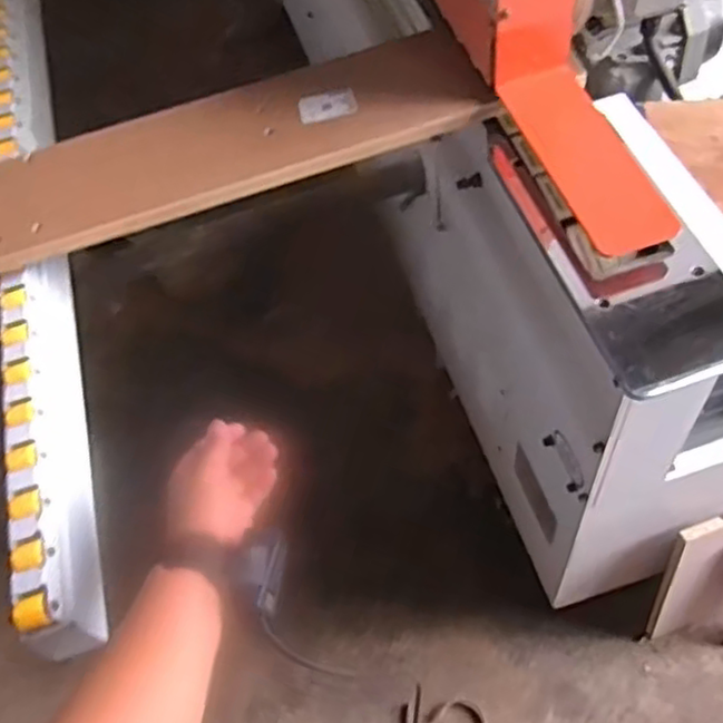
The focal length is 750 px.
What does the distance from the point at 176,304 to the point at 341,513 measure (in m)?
0.73

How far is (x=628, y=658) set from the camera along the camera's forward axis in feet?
4.59

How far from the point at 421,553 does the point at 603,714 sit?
0.46 meters

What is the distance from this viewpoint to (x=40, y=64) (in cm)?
118.3

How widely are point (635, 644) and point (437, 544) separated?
1.442 feet

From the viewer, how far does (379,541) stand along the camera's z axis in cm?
154.4

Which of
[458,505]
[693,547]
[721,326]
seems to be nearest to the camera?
[721,326]

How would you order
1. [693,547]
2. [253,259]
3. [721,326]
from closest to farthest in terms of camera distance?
[721,326]
[693,547]
[253,259]

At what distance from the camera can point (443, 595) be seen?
4.930ft

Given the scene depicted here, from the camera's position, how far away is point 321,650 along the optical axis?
4.751ft

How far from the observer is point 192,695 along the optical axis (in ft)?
1.59

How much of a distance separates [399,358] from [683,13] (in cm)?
86.2

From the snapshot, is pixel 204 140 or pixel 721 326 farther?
pixel 204 140

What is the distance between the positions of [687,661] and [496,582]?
0.41 meters

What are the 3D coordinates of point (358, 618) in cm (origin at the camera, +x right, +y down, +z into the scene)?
(-0.7, 52.7, 148.8)

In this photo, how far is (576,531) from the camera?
1.00 meters

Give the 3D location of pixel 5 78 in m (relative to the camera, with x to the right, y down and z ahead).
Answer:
(-0.482, -0.380, 1.057)

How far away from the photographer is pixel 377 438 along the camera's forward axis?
1595 mm

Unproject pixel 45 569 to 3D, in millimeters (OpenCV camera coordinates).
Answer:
(-274, 181, 639)

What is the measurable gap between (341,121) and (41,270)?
0.38 meters

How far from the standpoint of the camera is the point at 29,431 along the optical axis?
0.72m

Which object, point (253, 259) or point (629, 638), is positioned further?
point (253, 259)

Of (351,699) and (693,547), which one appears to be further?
(351,699)
